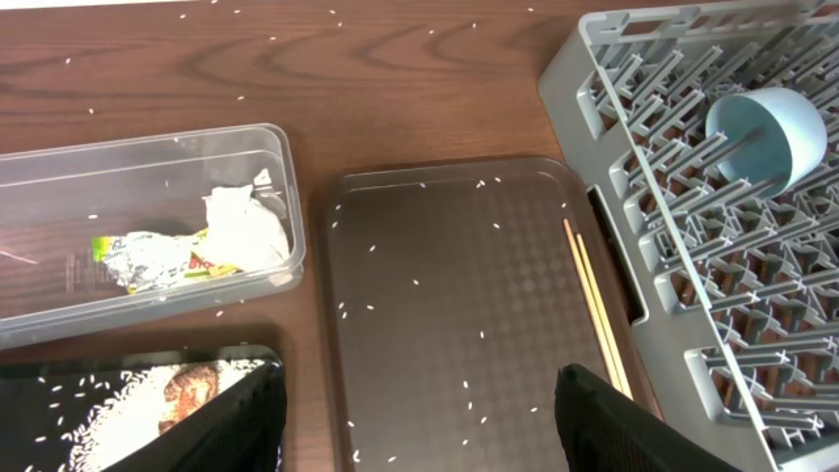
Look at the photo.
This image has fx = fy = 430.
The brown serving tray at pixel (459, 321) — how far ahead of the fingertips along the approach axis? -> About 10.6 inches along the axis.
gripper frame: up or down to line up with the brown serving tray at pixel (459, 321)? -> Move the gripper down.
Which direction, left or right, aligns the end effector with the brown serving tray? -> Right, no doubt.
